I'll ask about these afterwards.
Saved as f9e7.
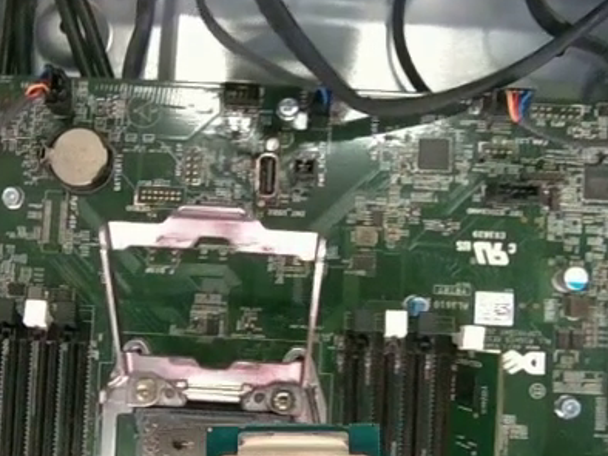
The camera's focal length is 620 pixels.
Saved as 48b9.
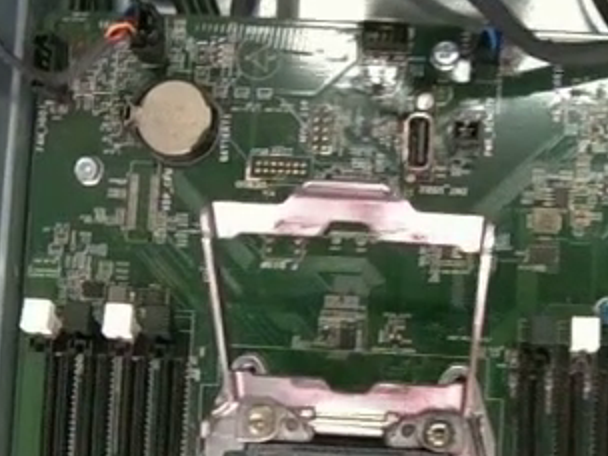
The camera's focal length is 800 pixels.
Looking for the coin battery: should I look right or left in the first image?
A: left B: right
A
